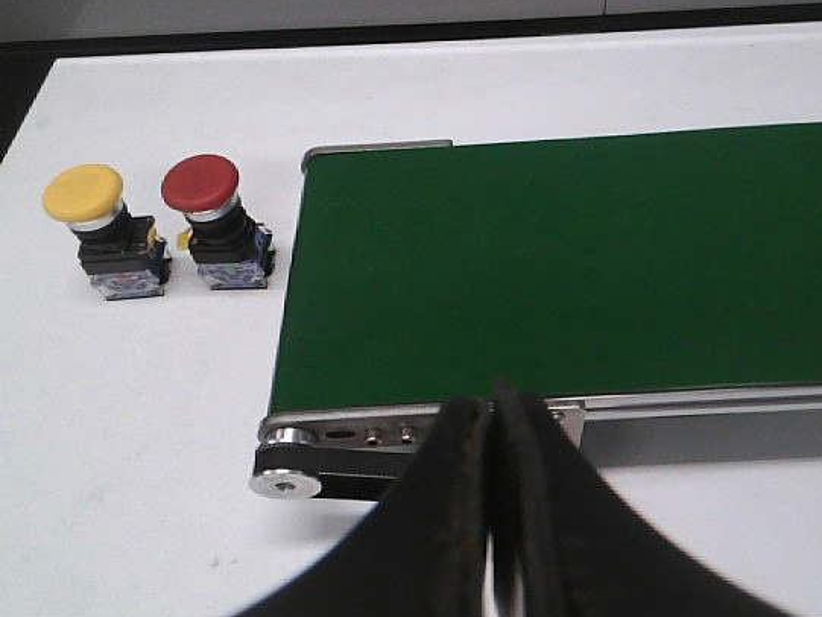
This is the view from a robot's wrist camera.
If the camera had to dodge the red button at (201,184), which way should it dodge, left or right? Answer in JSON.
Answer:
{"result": "right"}
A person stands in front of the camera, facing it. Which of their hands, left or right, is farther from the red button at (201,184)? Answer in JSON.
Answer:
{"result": "left"}
